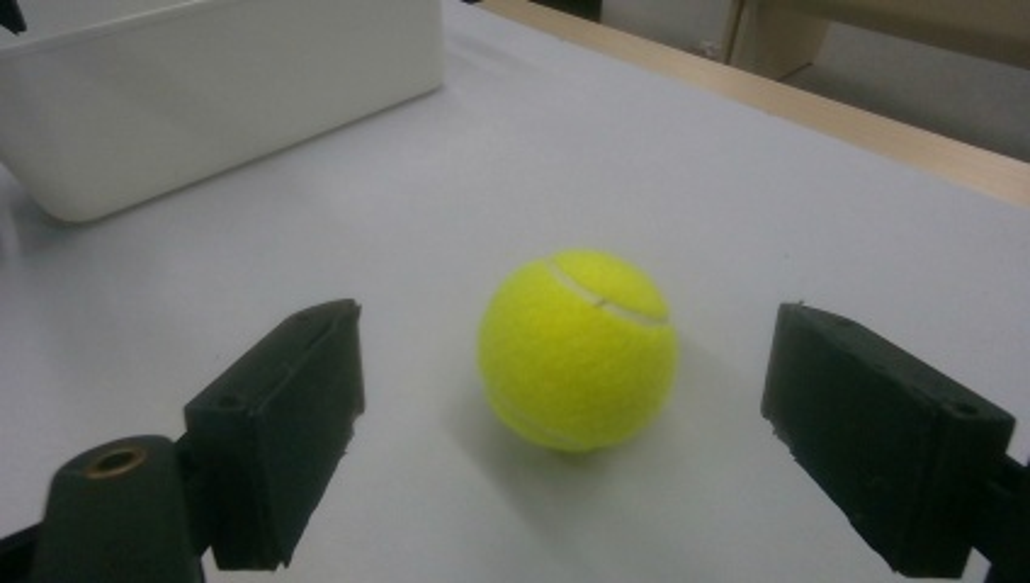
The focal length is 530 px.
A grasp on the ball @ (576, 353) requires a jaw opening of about 6 cm.
